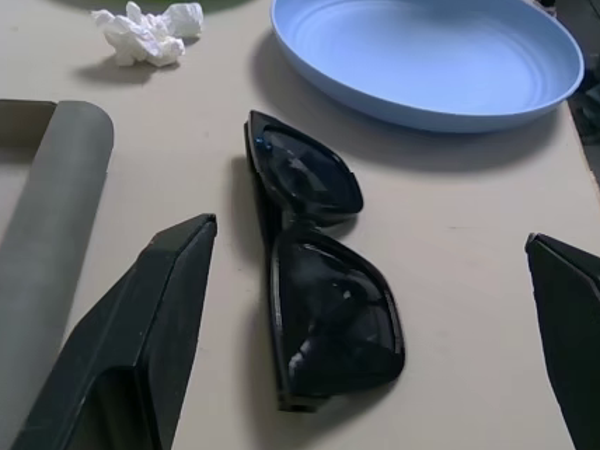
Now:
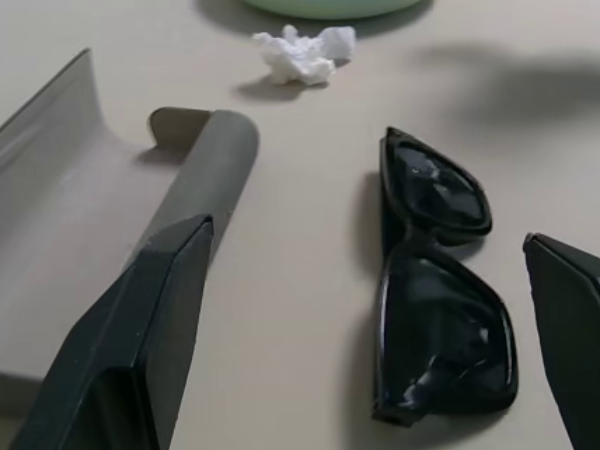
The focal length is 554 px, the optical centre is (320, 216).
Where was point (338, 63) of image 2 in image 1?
[187, 42]
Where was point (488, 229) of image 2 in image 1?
[360, 207]
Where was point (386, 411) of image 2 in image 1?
[293, 401]
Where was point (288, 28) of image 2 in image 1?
[130, 6]
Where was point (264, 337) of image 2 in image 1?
hidden
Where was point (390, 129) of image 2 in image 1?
[253, 113]
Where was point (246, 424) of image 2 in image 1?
hidden
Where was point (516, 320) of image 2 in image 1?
[397, 295]
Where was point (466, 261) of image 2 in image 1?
[344, 241]
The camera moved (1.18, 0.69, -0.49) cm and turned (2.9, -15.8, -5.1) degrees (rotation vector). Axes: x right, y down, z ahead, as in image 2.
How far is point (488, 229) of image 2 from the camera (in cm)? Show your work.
In image 1: (360, 207)
Lens distortion: small
Without the rotation = (360, 207) rotated by (-2.9, 15.8, 5.1) degrees = (520, 246)
Disparity in x = 520 - 488 = 32 px
Pixels from centre = 520 - 320 = 200 px
Depth = (focal length * move right - pixels from centre * move ahead) / disparity = (554 * 1.18 - 200 * (-0.49)) / 32 = (653.72 - (-98)) / 32 = 751.72 / 32 = 23.5 cm
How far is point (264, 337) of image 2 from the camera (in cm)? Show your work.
In image 1: hidden, so can't triangulate
Estimated depth ~ 20.4 cm
